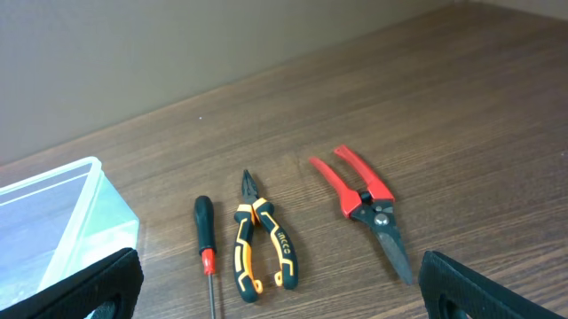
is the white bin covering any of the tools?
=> no, it's off to the left
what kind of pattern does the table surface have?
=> dark wood grain
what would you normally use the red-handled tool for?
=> it looks like pruning shears, which are used for trimming plants and small branches.
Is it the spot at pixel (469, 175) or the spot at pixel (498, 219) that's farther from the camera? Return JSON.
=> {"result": "spot at pixel (469, 175)"}
